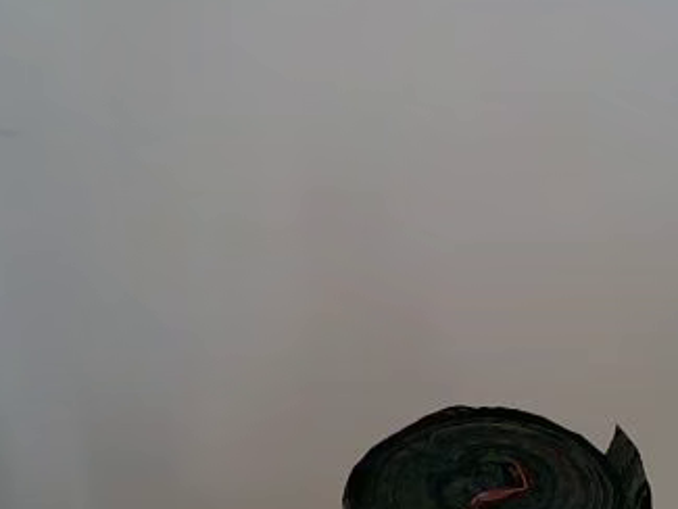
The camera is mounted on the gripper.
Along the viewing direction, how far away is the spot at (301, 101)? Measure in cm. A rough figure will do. The camera is separated from the spot at (301, 101) by 44 cm.
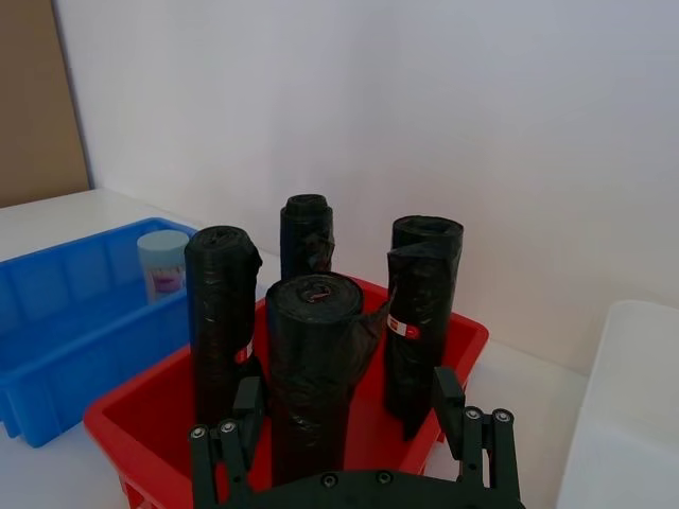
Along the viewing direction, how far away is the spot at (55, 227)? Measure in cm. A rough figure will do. The camera is separated from the spot at (55, 227) by 63 cm.
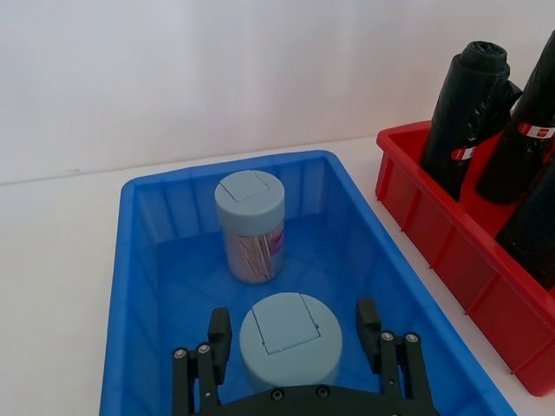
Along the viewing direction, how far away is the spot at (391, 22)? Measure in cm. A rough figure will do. The camera is separated from the spot at (391, 22) by 36 cm.
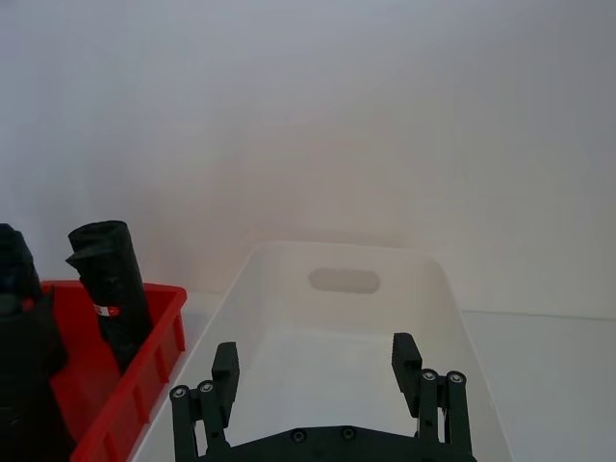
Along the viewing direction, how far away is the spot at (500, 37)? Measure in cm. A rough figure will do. The camera is separated from the spot at (500, 37) by 36 cm.
